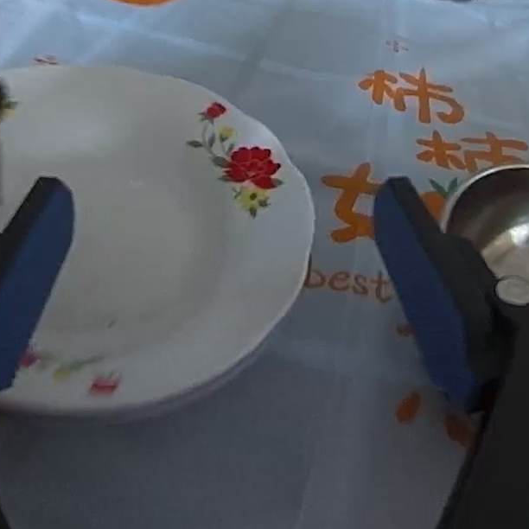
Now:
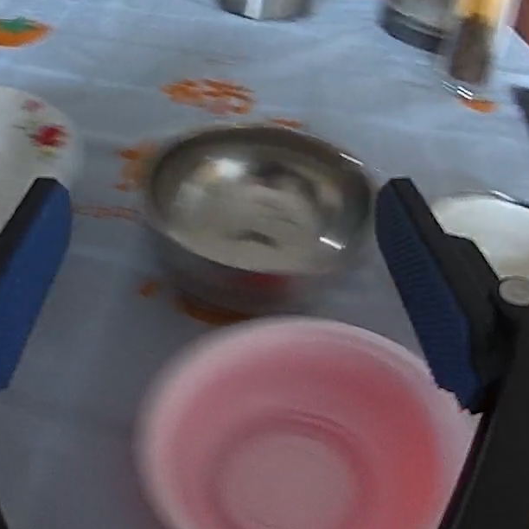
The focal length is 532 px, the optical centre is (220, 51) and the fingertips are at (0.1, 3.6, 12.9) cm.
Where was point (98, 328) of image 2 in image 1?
[347, 477]
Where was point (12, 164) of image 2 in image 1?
[193, 205]
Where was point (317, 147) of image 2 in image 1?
out of view
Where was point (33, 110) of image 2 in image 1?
[215, 117]
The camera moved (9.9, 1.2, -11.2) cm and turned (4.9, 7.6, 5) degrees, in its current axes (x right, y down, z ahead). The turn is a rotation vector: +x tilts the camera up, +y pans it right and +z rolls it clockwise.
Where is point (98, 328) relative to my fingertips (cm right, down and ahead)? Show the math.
Same point in image 1: (347, 477)
Lens distortion: too large to triangulate
Depth ≈ 23.6 cm
Right of the camera ≈ -6.1 cm
Down from the camera ≈ 13.9 cm
Offset = (right, down, depth) - fingertips = (-6.1, 13.9, 23.6) - (0.1, 3.6, 12.9) = (-6.2, 10.3, 10.7) cm
Is that point where the fingertips would close? no
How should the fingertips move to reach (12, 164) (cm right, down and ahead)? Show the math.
Same point in image 1: (193, 205)
Lens distortion: too large to triangulate
Depth ≈ 33.1 cm
Right of the camera ≈ -13.9 cm
Down from the camera ≈ 7.6 cm
Offset = (right, down, depth) - fingertips = (-13.9, 7.6, 33.1) - (0.1, 3.6, 12.9) = (-14.0, 4.0, 20.2) cm
Is that point where the fingertips would close? no
